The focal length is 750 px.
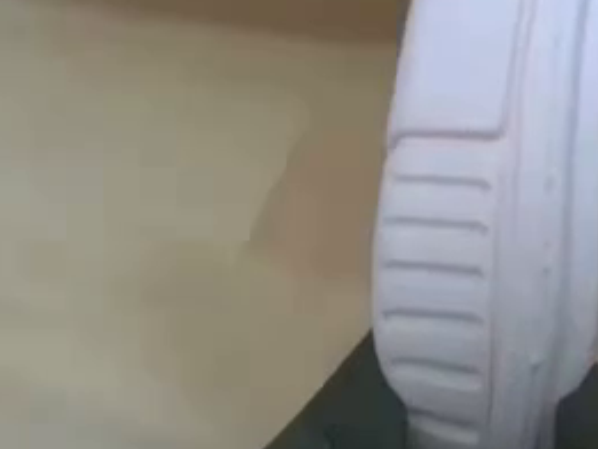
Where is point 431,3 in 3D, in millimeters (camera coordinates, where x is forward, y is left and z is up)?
(81, -15, 25)

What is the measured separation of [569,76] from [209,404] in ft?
0.40

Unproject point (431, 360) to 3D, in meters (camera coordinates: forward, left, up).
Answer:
(0.078, -0.014, -0.014)

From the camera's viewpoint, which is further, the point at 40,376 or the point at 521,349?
the point at 40,376

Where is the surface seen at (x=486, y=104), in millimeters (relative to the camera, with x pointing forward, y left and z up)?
(76, -20, 13)

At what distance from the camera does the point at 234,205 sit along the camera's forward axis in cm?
19.1

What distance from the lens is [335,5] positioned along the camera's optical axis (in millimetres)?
208

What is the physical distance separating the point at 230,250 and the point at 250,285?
0.01 meters

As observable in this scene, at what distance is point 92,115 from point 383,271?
15.9 centimetres

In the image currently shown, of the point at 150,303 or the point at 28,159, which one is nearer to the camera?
the point at 150,303

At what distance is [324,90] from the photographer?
0.646 feet

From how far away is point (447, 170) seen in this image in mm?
77

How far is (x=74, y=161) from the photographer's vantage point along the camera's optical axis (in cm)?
21.5

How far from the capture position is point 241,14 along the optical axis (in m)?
0.22

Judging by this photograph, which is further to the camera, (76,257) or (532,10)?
(76,257)

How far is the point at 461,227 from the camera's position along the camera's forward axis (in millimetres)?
76

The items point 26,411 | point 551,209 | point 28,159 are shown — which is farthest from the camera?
point 28,159

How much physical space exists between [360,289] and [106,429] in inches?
2.61

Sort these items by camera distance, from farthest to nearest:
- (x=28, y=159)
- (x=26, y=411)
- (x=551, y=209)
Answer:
(x=28, y=159) > (x=26, y=411) > (x=551, y=209)

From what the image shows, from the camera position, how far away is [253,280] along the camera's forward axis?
0.591ft

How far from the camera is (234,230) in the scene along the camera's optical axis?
188mm
